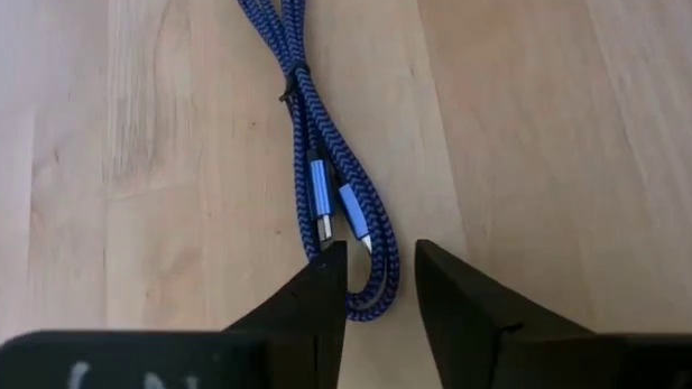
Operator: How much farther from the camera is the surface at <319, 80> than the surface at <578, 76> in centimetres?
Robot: roughly 3 cm
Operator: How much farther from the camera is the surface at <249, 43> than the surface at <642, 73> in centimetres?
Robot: roughly 4 cm
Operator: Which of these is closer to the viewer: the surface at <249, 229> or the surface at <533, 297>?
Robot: the surface at <533, 297>
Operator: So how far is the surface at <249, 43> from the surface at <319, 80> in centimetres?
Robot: roughly 4 cm
